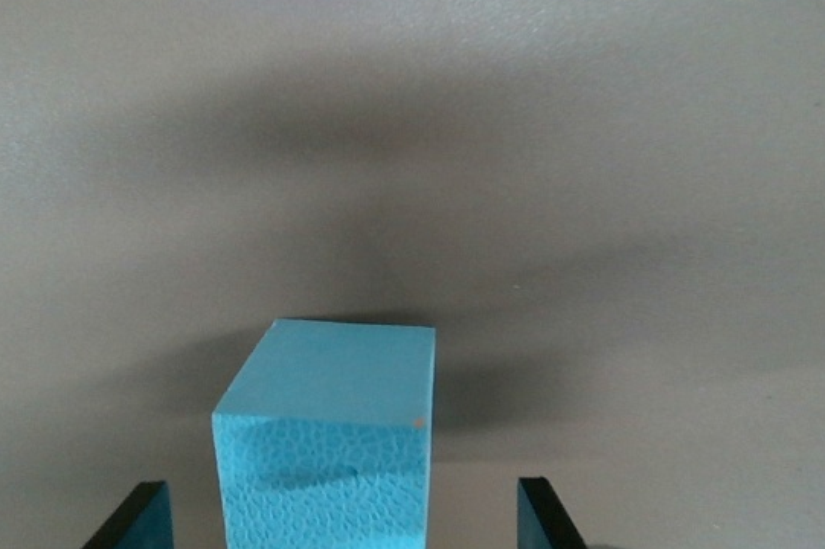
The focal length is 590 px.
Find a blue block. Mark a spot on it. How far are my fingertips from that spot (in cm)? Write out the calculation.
Where the fingertips would meet: pixel (346, 487), depth ≈ 16.4 cm
Blue block: pixel (322, 426), depth ≈ 15.9 cm
Forward = object depth - fingertip depth = 15.9 - 16.4 = -0.5 cm
Right of the fingertips ≈ -0.6 cm
Down from the fingertips ≈ -1.8 cm
Distance = √(forward² + right² + down²) = √((-0.5)² + (-0.6)² + (-1.8)²) = 2.0 cm
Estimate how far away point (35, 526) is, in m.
0.259
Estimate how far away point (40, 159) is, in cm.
20.1
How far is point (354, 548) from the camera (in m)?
0.171
